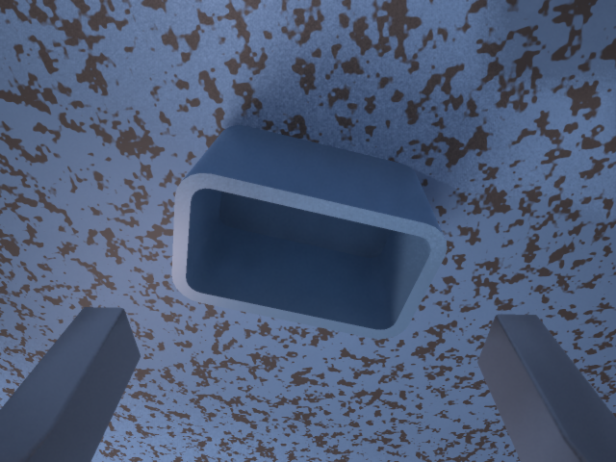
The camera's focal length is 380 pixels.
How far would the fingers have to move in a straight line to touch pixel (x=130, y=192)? Approximately 5.0 in
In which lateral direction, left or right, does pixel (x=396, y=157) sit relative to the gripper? Right
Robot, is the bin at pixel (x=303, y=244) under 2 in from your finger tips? No
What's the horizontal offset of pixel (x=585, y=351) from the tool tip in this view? 6.2 in to the right
